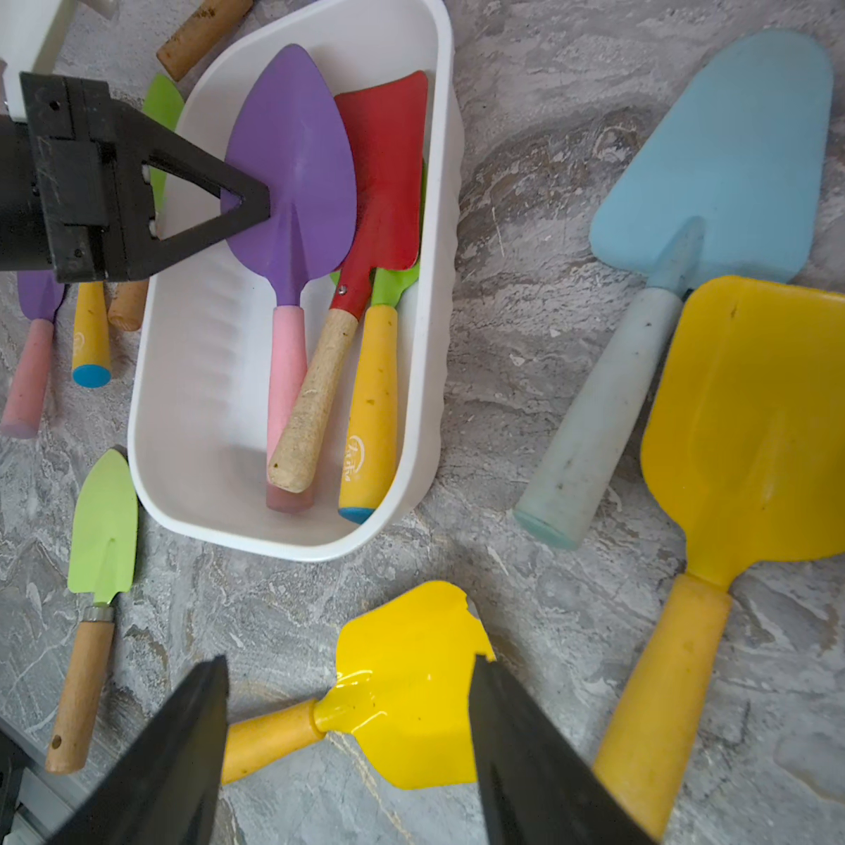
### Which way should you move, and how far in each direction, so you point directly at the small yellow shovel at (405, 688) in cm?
2.4 cm right and 11.7 cm down

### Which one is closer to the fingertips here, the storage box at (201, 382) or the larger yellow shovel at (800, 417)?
The larger yellow shovel

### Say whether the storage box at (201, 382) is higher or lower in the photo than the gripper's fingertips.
Higher

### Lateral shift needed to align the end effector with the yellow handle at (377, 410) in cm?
1.0 cm right

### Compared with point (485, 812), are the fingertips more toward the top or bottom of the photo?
Top

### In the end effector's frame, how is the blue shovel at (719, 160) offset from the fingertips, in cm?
14.5 cm right, 8.9 cm up and 15.0 cm forward

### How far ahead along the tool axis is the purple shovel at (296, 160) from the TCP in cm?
~21.1 cm

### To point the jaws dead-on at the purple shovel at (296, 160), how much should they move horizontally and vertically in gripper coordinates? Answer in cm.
3.1 cm left and 8.9 cm up

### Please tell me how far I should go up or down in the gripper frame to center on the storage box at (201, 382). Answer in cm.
2.2 cm down

